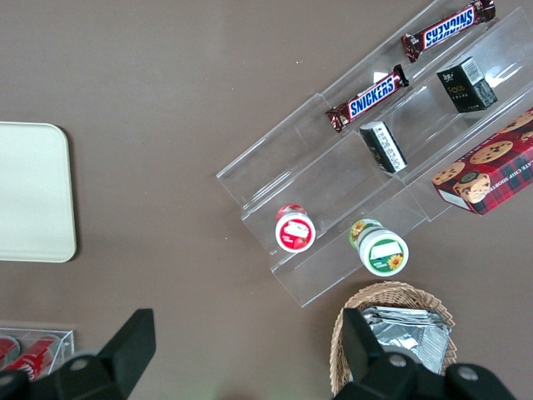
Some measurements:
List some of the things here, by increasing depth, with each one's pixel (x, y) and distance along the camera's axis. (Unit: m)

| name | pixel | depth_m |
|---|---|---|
| white red-labeled container | [381, 251] | 0.371 |
| white red-labeled container | [295, 231] | 0.404 |
| chocolate bar | [341, 115] | 0.509 |
| silver foil packet | [425, 333] | 0.580 |
| clear plastic bin | [426, 123] | 0.583 |
| clear plastic bin | [294, 143] | 0.586 |
| clear plastic bin | [307, 274] | 0.591 |
| clear plastic tiered shelf | [302, 160] | 0.591 |
| wicker basket | [391, 293] | 0.620 |

